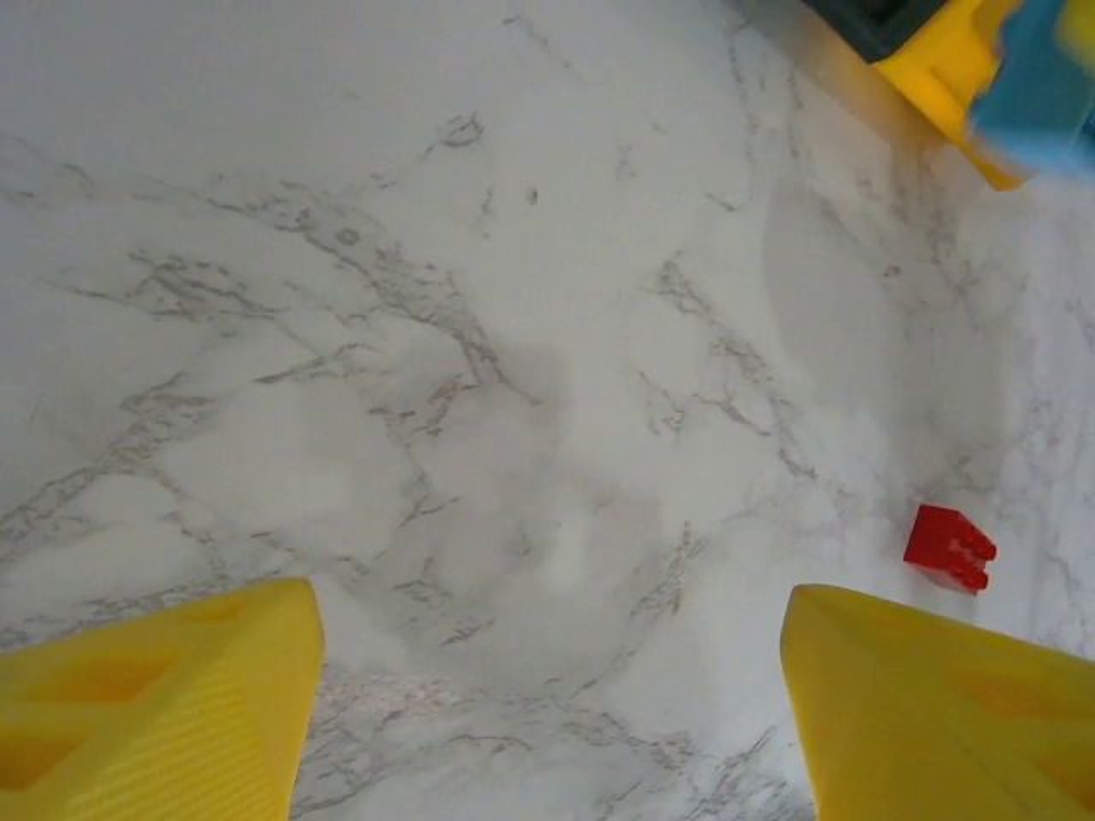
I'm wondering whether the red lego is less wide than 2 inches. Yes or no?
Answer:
yes
